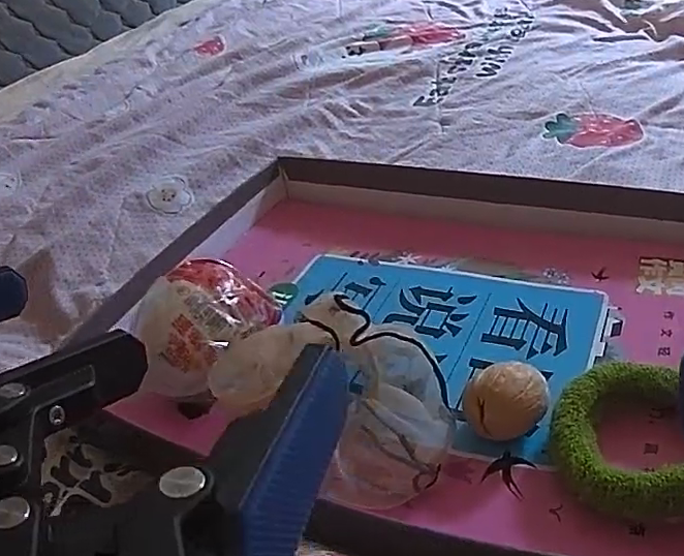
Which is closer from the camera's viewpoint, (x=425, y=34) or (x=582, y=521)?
(x=582, y=521)

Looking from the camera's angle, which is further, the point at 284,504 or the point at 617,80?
the point at 617,80

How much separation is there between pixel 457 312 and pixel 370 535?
13.8cm

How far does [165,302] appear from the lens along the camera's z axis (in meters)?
0.279

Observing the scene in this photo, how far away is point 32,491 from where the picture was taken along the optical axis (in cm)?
11.8

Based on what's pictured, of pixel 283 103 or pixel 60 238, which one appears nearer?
pixel 60 238

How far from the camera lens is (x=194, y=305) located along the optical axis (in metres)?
0.276

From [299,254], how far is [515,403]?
18.8 cm

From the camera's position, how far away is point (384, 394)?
0.239 m

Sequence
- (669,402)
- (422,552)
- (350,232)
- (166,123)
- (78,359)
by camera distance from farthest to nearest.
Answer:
(166,123) > (350,232) > (669,402) > (422,552) > (78,359)

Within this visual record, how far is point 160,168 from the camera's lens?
477mm

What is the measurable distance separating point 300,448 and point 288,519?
1.2 cm

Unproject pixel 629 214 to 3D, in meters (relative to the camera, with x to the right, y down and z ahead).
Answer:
(0.159, -0.034, 0.325)

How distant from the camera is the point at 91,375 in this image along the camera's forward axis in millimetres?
162

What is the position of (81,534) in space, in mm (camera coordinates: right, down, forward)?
(-40, 38, 83)

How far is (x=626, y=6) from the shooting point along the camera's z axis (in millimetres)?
630

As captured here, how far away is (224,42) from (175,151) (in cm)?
26.2

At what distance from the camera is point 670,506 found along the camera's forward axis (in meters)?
0.178

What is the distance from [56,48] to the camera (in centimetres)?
82.3

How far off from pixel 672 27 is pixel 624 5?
0.269 feet

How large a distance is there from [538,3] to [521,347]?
1.787ft

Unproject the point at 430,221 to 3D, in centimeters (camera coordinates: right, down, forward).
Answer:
(5.4, -3.4, 38.4)

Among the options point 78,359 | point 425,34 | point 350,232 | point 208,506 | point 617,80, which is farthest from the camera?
point 425,34
